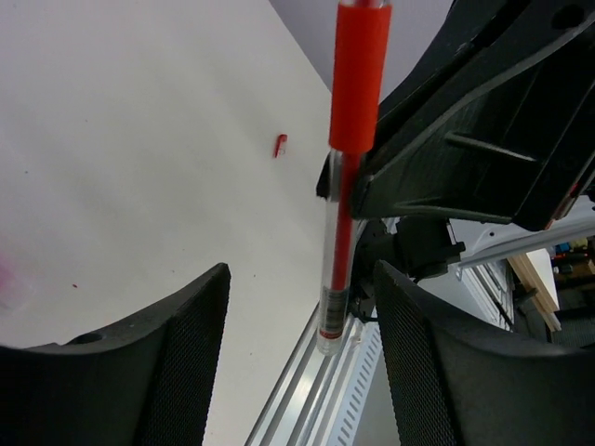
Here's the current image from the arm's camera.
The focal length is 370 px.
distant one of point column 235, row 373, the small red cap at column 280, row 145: the small red cap at column 280, row 145
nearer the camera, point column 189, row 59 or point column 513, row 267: point column 189, row 59
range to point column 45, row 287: 0.27 m
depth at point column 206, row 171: 0.41 m
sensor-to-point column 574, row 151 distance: 0.12 m
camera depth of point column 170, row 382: 0.08 m
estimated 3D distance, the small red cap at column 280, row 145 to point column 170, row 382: 0.46 m
